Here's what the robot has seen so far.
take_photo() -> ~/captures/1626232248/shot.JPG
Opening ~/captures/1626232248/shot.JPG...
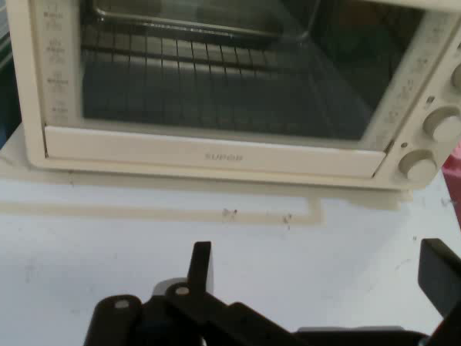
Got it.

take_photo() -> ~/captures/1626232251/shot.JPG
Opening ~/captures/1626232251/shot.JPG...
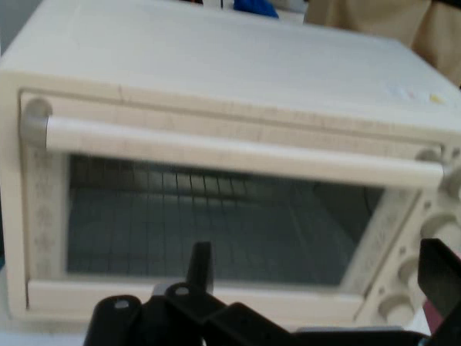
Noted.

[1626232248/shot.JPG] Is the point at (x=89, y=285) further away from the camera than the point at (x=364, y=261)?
No.

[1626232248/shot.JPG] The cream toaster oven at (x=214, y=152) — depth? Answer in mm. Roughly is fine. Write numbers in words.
Four hundred eighty-seven millimetres.

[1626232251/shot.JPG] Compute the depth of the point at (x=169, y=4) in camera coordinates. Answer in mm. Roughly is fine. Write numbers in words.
Six hundred seventy-six millimetres.

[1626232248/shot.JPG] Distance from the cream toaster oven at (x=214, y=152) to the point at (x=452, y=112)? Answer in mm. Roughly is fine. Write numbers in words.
Two hundred forty-two millimetres.

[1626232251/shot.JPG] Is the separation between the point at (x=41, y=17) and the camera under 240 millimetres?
No.

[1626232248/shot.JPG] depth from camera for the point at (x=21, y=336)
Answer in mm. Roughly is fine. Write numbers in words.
Three hundred eighty-three millimetres.

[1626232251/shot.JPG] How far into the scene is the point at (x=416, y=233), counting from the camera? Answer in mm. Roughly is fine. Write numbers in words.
Four hundred seventy-five millimetres.

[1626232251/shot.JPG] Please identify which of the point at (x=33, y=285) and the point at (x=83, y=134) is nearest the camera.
The point at (x=83, y=134).

